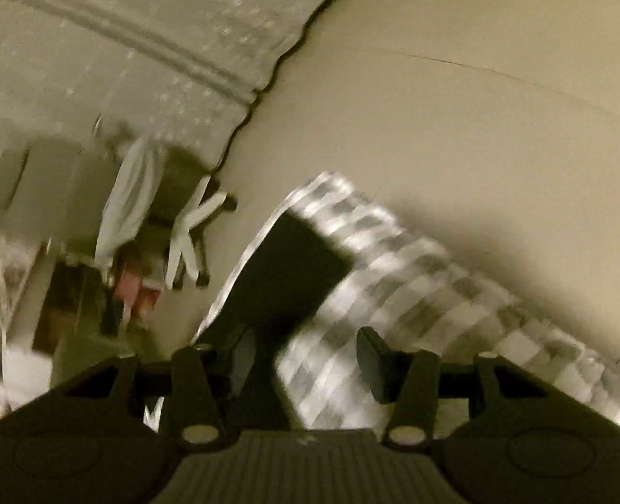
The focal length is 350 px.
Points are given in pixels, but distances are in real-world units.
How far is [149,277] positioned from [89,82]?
106.8 centimetres

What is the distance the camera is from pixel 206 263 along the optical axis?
142.6 centimetres

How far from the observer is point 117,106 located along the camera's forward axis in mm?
1338

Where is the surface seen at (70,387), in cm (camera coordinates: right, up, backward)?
(-5.7, -3.3, -6.6)

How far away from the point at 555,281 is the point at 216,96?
1.512m

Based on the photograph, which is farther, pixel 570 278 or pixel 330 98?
pixel 330 98

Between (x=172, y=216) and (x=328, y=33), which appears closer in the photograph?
(x=328, y=33)

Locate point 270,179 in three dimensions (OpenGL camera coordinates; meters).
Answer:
(-0.142, 0.261, -1.245)

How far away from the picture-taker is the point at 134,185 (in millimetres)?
1112

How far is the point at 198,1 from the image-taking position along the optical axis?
1.193 m

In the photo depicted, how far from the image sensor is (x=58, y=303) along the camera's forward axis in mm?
1450

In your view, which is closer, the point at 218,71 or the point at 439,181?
the point at 439,181

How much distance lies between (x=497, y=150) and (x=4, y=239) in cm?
217.1

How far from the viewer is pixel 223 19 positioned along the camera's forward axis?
1.277 metres

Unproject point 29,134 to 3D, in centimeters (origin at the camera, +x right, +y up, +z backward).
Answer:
(-133.9, 56.0, -121.9)

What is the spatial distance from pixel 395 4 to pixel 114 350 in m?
1.371

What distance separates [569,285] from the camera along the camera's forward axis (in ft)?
1.390

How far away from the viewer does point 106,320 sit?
1647 millimetres

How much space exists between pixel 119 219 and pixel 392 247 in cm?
112.6

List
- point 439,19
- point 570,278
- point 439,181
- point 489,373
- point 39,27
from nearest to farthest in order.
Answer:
point 489,373 < point 570,278 < point 439,181 < point 439,19 < point 39,27

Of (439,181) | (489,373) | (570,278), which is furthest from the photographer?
(439,181)

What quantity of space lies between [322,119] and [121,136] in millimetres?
980

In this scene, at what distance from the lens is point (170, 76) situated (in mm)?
1356
